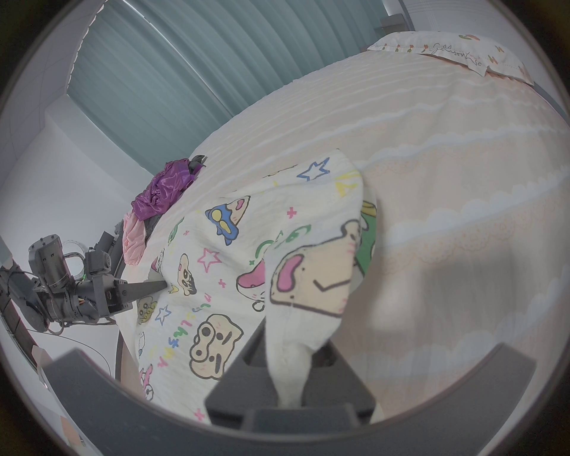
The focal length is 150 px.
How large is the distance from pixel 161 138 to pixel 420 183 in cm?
230.1

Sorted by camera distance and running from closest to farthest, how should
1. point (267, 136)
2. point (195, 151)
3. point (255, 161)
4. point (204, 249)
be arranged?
point (204, 249), point (255, 161), point (267, 136), point (195, 151)

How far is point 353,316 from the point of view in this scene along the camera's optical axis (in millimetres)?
75

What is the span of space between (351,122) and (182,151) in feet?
6.922

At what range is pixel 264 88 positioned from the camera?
1.029 m

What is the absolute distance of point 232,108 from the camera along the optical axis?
118.6cm

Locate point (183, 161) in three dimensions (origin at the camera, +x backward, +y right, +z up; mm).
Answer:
(-474, -372, 246)

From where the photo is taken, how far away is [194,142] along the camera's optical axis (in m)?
1.467

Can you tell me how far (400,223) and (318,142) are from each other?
0.144m

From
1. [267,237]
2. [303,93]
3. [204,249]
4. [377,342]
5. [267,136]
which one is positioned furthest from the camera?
[303,93]

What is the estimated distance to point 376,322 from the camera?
0.067 metres

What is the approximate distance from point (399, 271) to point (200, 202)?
337mm

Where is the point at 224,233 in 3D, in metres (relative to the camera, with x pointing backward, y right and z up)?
(-0.129, -0.052, -0.005)

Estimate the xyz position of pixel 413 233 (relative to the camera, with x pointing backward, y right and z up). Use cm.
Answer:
(-7.9, 8.0, -0.3)

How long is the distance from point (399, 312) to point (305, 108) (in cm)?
37.7

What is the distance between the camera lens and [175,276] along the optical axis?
14.6 cm

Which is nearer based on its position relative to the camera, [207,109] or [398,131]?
[398,131]

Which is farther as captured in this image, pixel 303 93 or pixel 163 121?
pixel 163 121

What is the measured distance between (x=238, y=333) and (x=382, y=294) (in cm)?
9.3

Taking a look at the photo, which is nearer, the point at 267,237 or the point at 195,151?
the point at 267,237

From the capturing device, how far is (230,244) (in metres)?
0.124

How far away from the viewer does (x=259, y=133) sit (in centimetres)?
33.5

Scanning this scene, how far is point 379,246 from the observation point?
0.087 meters
